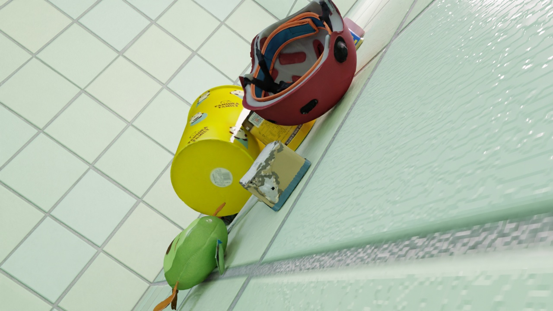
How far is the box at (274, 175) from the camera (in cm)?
61.0
